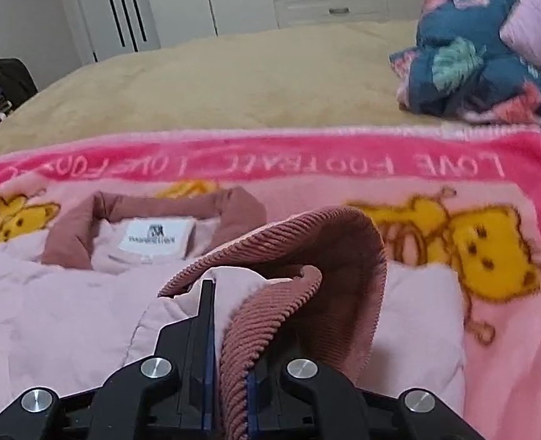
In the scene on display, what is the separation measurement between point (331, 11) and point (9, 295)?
2393 mm

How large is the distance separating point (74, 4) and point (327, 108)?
3.064 metres

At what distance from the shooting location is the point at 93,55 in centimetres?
291.9

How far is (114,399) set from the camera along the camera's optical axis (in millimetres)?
64

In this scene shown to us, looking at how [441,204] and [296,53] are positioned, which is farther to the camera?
[296,53]

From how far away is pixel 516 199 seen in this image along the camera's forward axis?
15.43 inches

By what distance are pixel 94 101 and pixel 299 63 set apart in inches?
22.74

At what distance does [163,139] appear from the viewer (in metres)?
0.616

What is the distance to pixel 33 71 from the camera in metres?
2.317

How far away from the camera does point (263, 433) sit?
6.7cm

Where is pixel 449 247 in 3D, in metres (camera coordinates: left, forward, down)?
(-0.177, 0.349, 0.029)

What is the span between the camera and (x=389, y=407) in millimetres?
74

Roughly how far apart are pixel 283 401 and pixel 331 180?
0.404 metres

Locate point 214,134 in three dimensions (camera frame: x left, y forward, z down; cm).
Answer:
(9.0, 60.9, -14.0)

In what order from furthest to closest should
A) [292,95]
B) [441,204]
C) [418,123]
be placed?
[292,95] → [418,123] → [441,204]

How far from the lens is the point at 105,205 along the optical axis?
427 mm

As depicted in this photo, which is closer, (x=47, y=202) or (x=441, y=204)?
(x=441, y=204)
